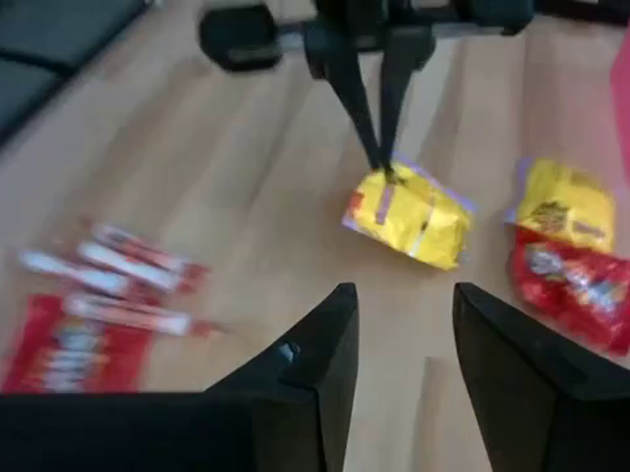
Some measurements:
[INFO] remaining fingertip advance to the yellow packet @ <406, 210>: 5.9 in
[INFO] remaining fingertip advance to the red square packet @ <79, 354>: 3.4 in
[INFO] fingers-to-red square packet @ <79, 354> vertical offset, tool frame: 3.1 in down
[INFO] the red square packet @ <79, 354> L/R of the fingertips: Left
